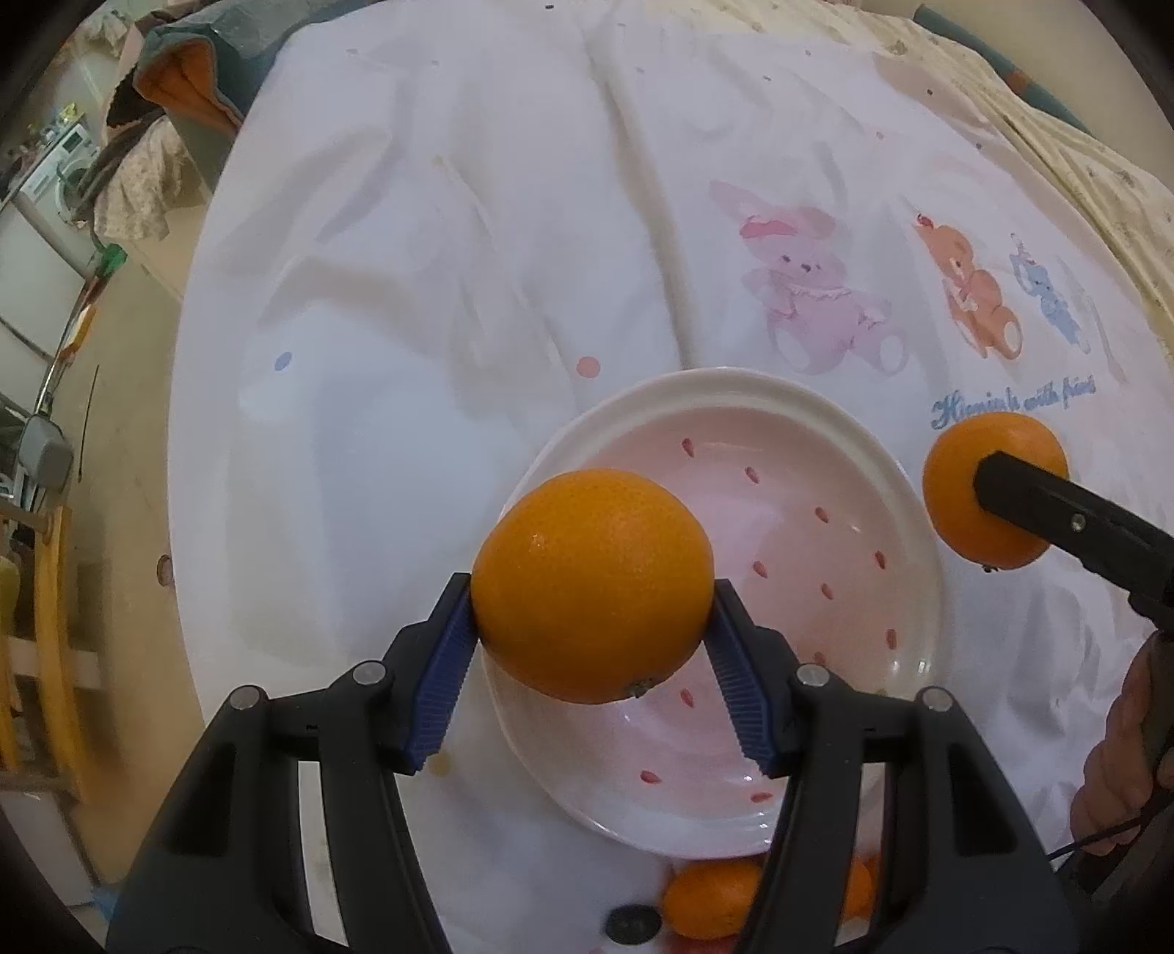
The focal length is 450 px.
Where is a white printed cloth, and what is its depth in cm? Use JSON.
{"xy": [458, 236], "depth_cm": 21.3}
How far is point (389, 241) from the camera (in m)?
0.201
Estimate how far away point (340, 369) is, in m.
0.177
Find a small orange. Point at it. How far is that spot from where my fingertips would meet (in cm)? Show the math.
Where the fingertips would meet: at (588, 589), depth: about 13.1 cm
Small orange: at (593, 581), depth: about 9.0 cm
Ahead = object depth - fingertip depth = 9.0 - 13.1 = -4.1 cm
Right of the fingertips: about 0.1 cm
Down from the fingertips: about -1.2 cm
Total distance = sqrt(ahead^2 + right^2 + down^2) = sqrt((-4.1)^2 + 0.1^2 + (-1.2)^2) = 4.3 cm
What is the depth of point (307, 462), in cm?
15.8
